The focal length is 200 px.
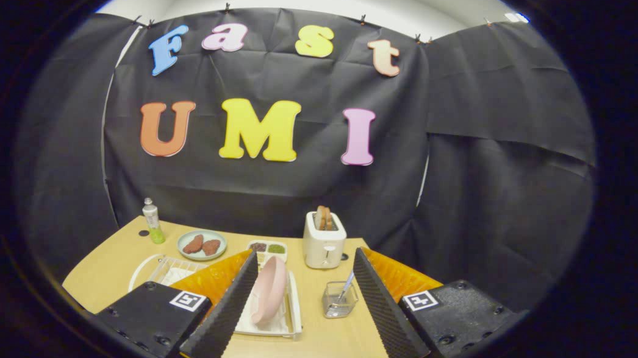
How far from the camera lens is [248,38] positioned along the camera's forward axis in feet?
2.20

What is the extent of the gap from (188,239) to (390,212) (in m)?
0.99

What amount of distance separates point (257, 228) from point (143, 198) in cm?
62.8

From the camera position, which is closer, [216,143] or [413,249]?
[216,143]

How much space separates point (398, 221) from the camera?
1.04m

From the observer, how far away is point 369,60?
848 millimetres

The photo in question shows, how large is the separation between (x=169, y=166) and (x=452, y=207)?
1332mm

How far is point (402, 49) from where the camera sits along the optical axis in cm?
87.3

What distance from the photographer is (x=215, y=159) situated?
75.9cm

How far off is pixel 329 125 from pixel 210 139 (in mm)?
531

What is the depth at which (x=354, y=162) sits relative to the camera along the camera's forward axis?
35.59 inches

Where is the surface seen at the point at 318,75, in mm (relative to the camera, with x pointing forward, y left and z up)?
(806, -2, 557)

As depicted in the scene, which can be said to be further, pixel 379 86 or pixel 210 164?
pixel 379 86

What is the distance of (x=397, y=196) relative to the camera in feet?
3.31

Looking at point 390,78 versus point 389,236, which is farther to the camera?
point 389,236

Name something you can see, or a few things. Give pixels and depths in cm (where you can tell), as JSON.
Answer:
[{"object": "white dish rack", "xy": [287, 323]}, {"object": "small clear square basket", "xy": [338, 302]}, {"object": "light wooden counter", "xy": [315, 347]}, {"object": "pale pink plate", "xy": [269, 290]}, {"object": "cream toaster", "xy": [324, 247], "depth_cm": 59.5}]

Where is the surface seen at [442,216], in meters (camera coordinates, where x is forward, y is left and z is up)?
(0.820, -0.616, -0.215)

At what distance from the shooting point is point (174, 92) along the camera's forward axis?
0.64 meters
